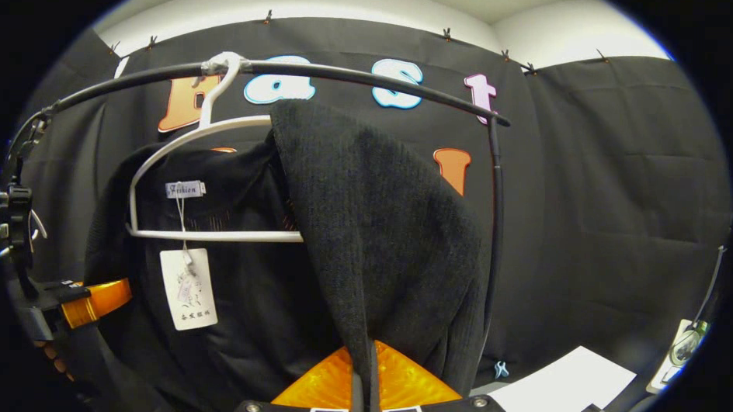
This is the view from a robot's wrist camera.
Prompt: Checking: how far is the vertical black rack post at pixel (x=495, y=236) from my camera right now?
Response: I'd say 40 centimetres.

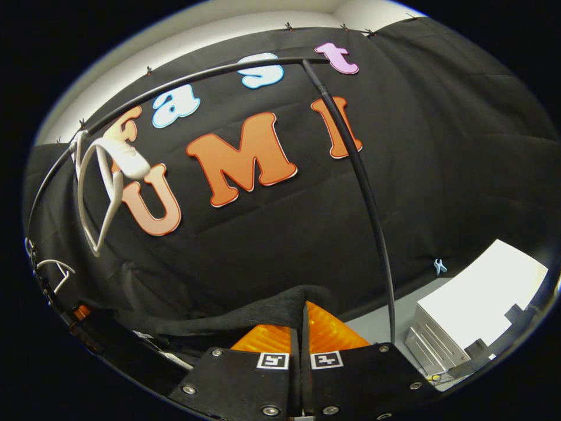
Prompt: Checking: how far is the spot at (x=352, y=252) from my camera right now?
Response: I'd say 88 centimetres.

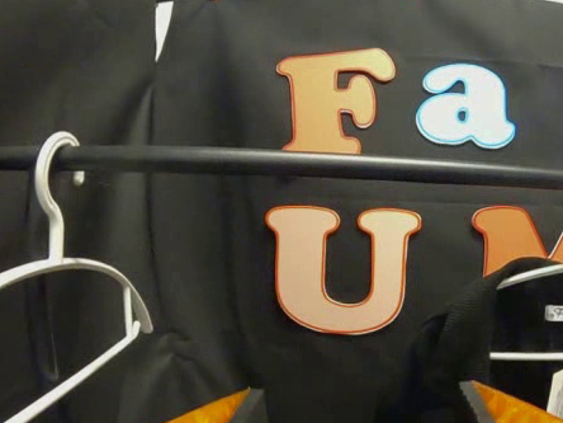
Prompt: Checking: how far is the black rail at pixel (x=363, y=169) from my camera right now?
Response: I'd say 26 centimetres.

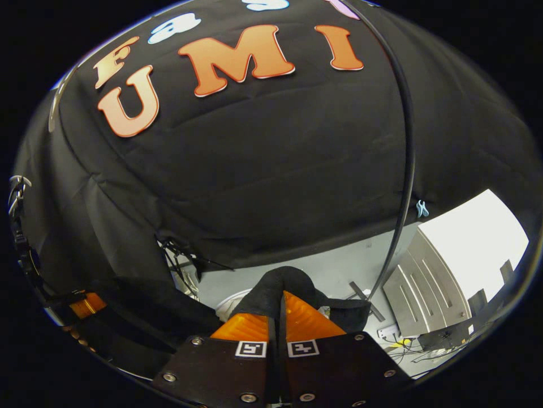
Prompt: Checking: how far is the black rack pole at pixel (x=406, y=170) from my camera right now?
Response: I'd say 28 centimetres.

